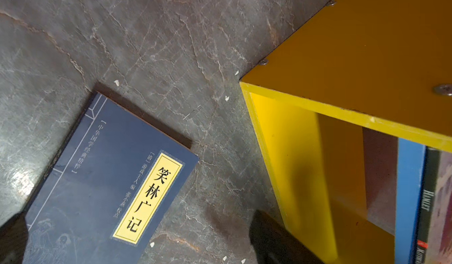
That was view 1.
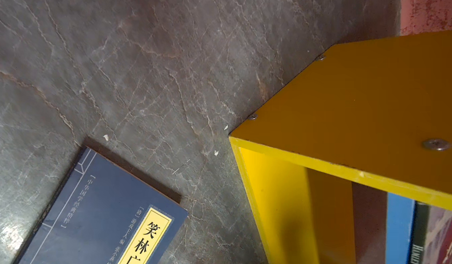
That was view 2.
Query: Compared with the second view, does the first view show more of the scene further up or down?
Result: Down
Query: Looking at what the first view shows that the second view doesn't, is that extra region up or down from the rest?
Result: Down
